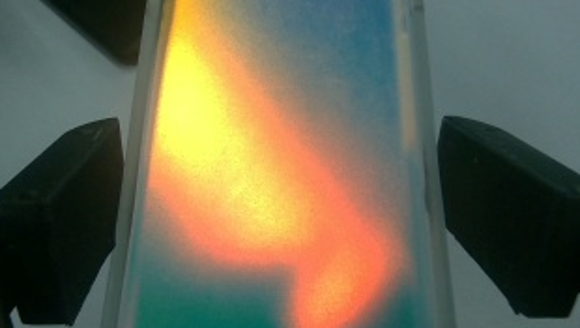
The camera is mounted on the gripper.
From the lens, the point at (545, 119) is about 176 mm away.
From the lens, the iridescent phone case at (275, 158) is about 88 mm away.
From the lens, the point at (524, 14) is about 195 mm away.
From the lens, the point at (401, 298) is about 81 mm away.
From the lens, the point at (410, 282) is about 82 mm away.
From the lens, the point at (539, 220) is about 76 mm away.
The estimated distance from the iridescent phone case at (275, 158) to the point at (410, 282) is 36 mm.
